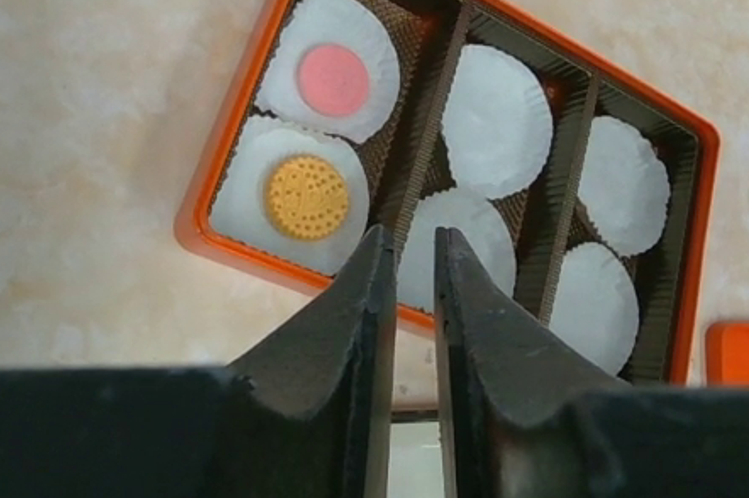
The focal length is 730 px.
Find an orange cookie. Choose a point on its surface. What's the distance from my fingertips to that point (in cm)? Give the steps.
Where the fingertips would meet: at (413, 243), depth ≈ 14.9 cm
Orange cookie: at (304, 185), depth ≈ 41.1 cm
Ahead = object depth − fingertip depth = 41.1 − 14.9 = 26.2 cm
Right of the fingertips ≈ -6.1 cm
Down from the fingertips ≈ 0.2 cm
Distance = √(ahead² + right² + down²) = √(26.2² + (-6.1)² + 0.2²) = 26.9 cm
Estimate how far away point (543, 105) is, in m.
0.497
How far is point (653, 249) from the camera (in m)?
0.515
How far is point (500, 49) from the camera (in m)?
0.487
